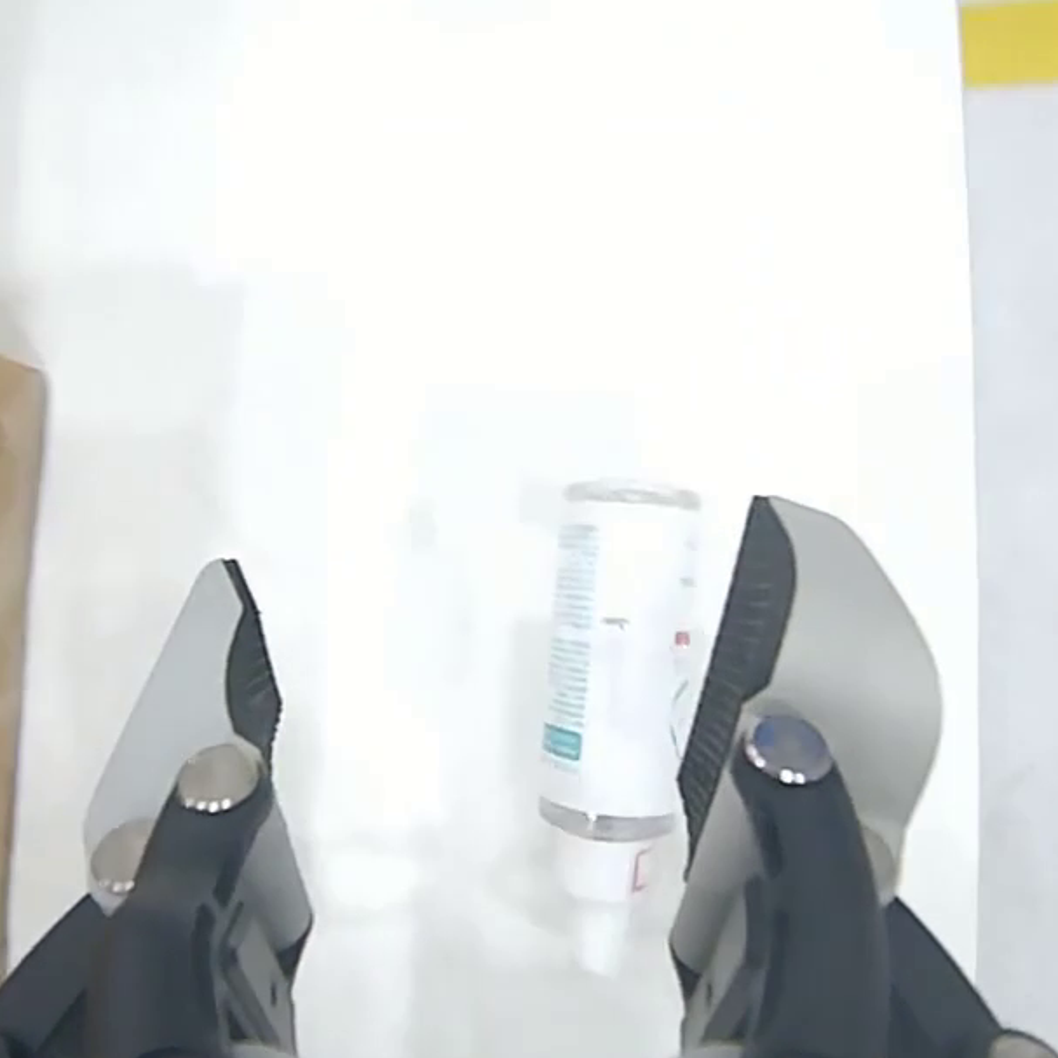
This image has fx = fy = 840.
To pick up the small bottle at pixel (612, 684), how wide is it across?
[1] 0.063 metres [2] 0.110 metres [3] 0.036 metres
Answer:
[3] 0.036 metres
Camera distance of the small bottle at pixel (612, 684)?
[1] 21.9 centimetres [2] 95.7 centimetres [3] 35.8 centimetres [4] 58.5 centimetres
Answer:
[1] 21.9 centimetres
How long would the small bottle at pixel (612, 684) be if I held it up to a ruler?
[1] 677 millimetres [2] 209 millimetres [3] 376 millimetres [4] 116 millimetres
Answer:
[4] 116 millimetres
